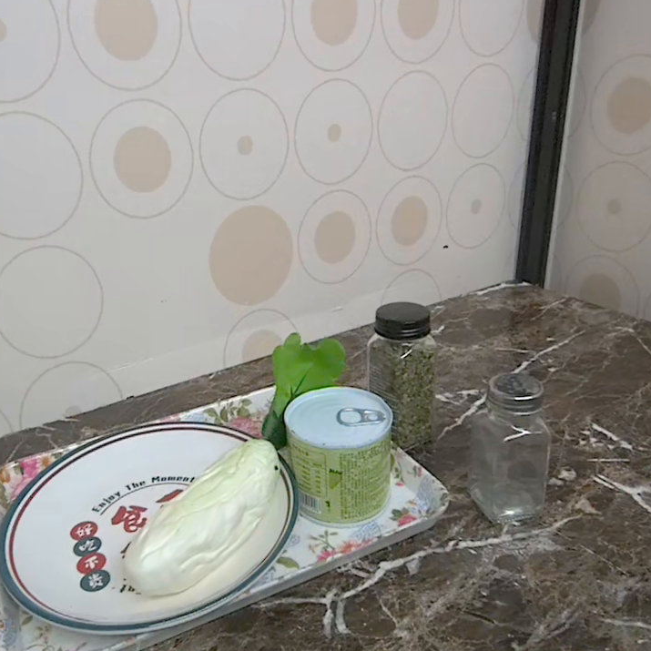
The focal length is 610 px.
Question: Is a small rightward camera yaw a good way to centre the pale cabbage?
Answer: No.

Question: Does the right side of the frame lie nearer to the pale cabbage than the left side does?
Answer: No.

